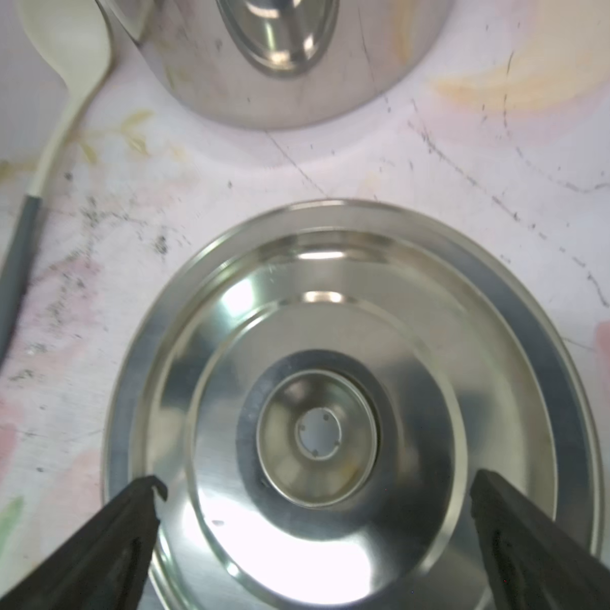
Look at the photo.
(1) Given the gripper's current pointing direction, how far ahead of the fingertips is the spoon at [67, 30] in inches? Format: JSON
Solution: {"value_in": 11.5}
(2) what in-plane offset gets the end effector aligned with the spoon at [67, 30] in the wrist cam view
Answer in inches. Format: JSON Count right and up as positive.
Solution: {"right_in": -8.3, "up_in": 5.8}
